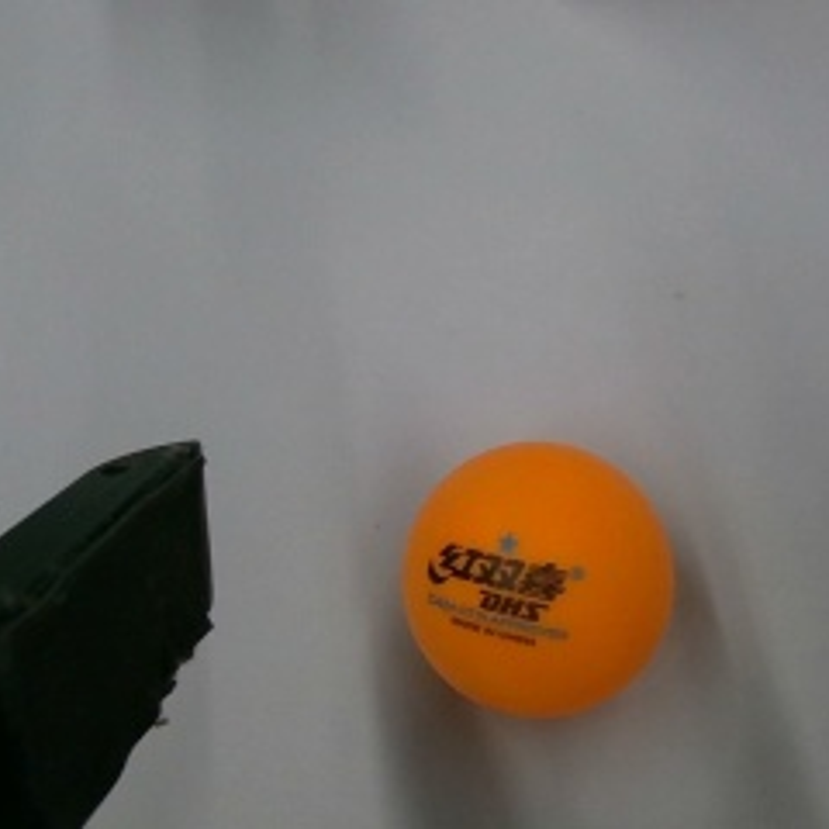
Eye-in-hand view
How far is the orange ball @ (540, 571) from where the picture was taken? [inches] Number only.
3.8

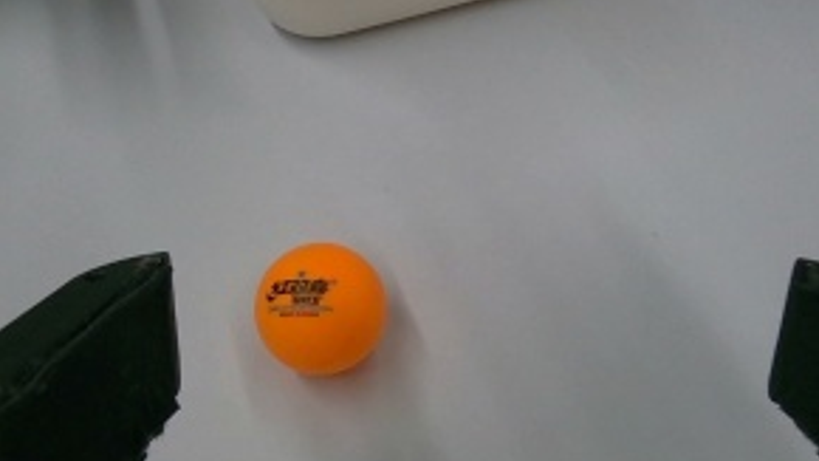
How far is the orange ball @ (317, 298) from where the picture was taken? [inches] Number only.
6.8

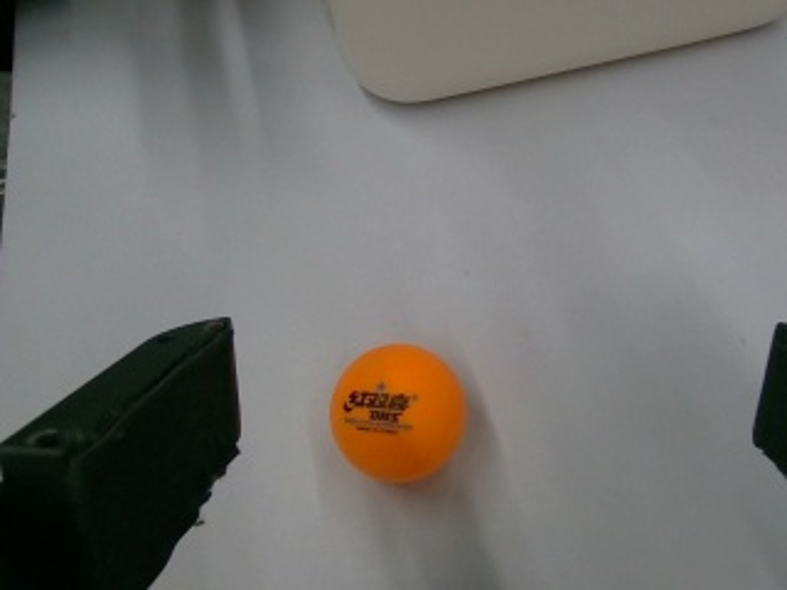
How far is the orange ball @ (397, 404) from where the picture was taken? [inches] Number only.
5.6

